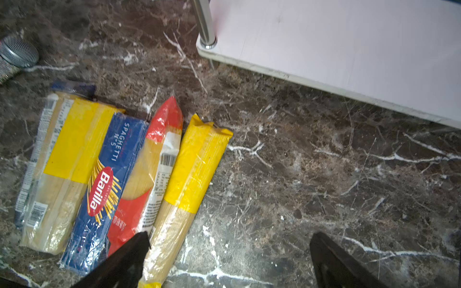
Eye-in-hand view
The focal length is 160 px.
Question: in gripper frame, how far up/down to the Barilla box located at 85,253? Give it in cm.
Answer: down by 18.5

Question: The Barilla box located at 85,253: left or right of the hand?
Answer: left

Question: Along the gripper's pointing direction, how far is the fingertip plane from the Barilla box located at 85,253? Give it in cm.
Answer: 11.1

